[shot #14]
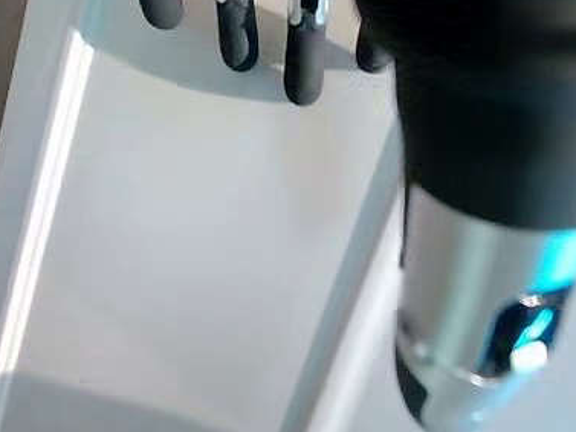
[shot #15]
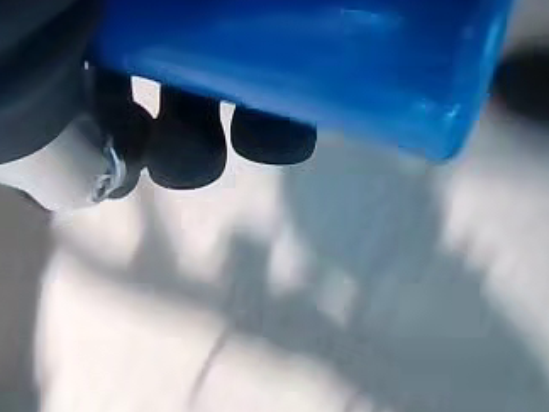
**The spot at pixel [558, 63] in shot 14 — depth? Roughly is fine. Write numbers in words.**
Five centimetres

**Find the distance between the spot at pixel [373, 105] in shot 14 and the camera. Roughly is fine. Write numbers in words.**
Seventeen centimetres

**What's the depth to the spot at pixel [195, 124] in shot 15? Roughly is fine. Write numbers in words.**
Thirteen centimetres

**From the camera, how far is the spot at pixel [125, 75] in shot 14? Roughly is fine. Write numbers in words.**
Nineteen centimetres

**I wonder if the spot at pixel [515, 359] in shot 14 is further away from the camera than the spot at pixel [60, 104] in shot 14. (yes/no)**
No

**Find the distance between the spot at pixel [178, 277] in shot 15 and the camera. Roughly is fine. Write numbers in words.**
Forty centimetres

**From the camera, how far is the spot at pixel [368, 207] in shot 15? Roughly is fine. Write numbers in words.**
Thirty-nine centimetres

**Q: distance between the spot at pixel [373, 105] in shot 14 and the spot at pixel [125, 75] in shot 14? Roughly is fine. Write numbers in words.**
Ten centimetres

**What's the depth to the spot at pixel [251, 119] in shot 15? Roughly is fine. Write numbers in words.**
Thirteen centimetres

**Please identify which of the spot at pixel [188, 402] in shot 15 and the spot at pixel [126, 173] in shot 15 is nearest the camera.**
The spot at pixel [126, 173] in shot 15

